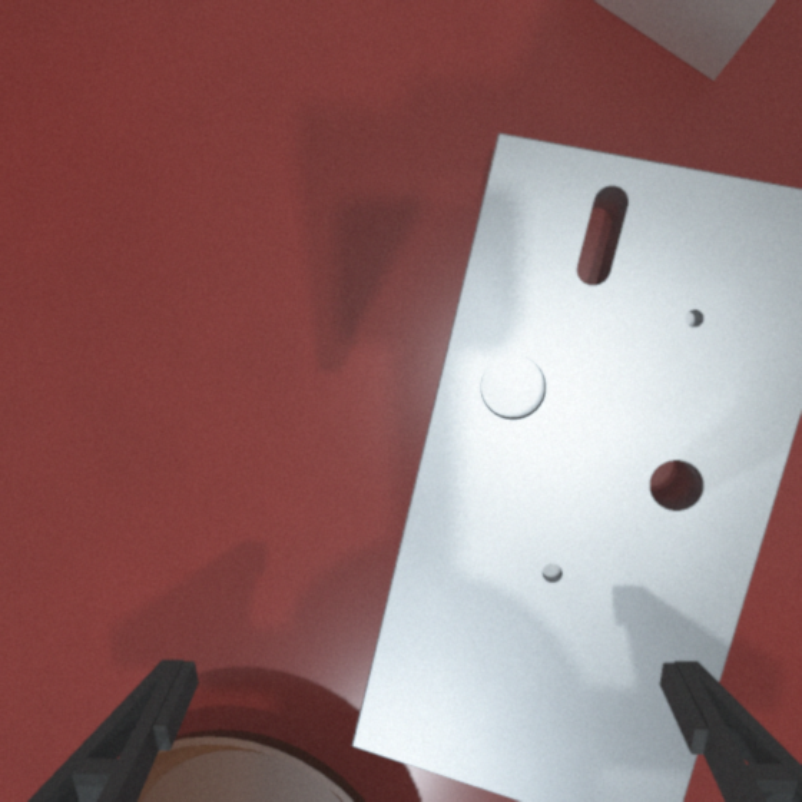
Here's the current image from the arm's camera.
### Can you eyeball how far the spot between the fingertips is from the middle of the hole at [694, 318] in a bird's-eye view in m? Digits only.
0.091

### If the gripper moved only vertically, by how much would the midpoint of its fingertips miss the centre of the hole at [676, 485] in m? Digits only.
0.063

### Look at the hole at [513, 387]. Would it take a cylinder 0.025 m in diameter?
nope

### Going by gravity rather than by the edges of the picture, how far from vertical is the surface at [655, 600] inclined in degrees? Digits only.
90

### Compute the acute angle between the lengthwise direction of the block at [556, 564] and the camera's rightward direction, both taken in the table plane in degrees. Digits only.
77

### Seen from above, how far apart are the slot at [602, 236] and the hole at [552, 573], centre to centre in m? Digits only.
0.084

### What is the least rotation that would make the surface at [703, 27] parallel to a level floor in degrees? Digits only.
90

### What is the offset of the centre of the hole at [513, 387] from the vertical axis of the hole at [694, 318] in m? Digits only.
0.045

